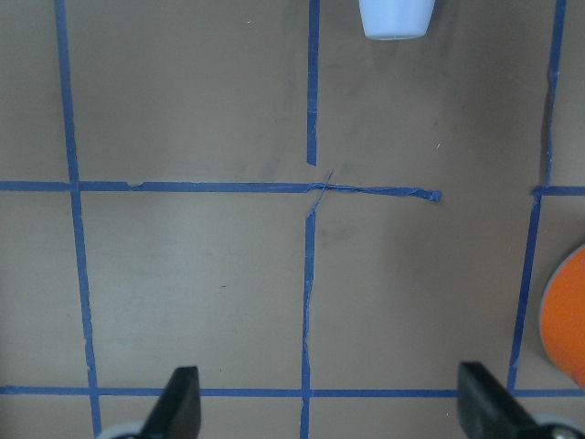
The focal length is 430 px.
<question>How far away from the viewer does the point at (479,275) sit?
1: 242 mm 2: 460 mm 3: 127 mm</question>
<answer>2</answer>
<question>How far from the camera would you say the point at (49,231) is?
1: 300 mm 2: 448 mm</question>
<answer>2</answer>
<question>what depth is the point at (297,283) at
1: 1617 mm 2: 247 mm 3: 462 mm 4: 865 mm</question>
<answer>3</answer>
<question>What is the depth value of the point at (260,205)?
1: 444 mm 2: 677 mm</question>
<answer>1</answer>
